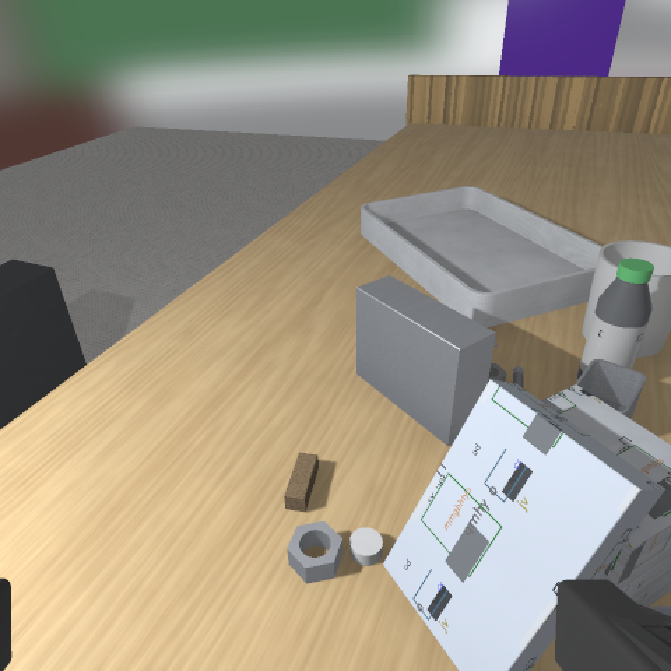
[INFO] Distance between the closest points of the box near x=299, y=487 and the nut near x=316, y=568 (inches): 1.1
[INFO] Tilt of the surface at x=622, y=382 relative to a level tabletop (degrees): 90
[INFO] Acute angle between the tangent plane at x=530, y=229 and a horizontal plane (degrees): 89
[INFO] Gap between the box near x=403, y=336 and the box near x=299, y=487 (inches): 4.7
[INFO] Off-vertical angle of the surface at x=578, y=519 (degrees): 30
